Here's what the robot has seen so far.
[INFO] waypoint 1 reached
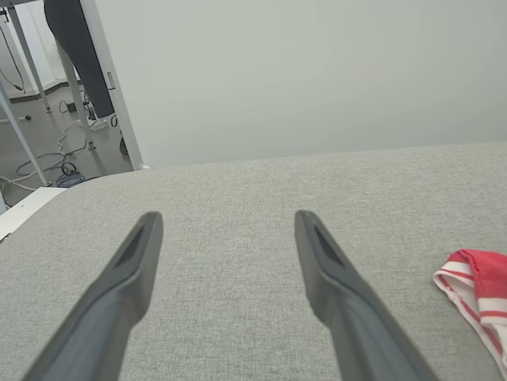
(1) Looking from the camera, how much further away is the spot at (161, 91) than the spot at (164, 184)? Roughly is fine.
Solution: Around 9 in, I think.
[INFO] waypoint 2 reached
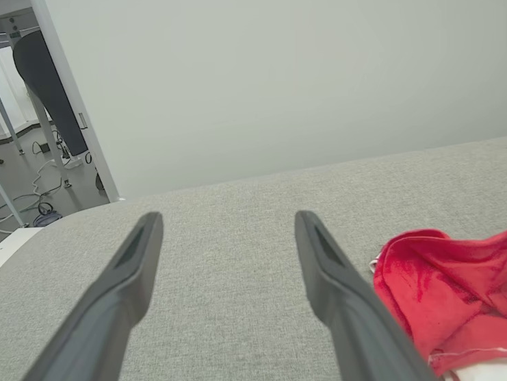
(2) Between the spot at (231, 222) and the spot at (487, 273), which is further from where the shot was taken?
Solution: Farther: the spot at (231, 222)
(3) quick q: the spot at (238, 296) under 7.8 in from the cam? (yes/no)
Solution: No.
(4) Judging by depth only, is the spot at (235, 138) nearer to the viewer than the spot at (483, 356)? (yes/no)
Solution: No.
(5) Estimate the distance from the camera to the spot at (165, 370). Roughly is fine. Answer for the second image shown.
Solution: 9 in from the camera.
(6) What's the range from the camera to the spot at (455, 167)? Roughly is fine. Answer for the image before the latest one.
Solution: I'd say 15 in.
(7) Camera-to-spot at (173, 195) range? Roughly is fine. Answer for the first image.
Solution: Estimated at 16 in.
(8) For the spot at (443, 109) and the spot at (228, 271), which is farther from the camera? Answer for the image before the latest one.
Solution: Looks like the spot at (443, 109).
